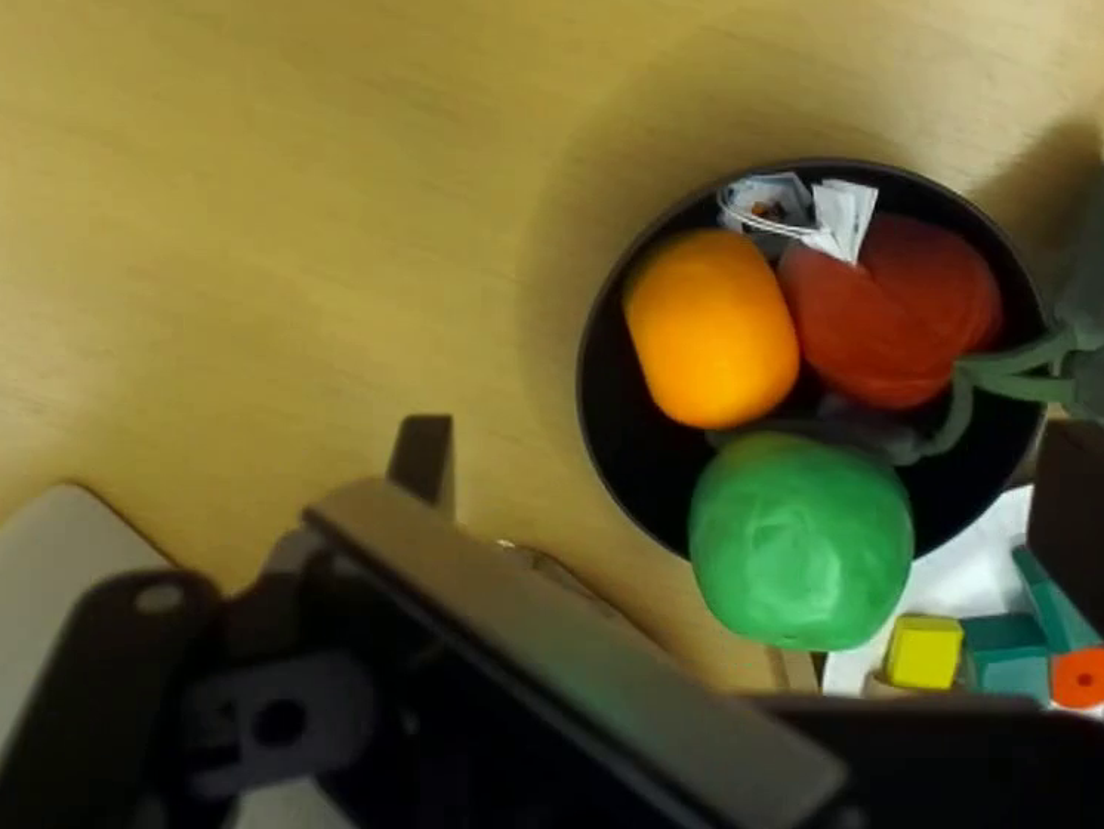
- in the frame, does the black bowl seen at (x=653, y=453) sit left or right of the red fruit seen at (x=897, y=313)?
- left
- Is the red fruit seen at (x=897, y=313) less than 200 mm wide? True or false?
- true
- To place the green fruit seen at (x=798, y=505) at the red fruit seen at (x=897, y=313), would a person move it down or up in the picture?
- up
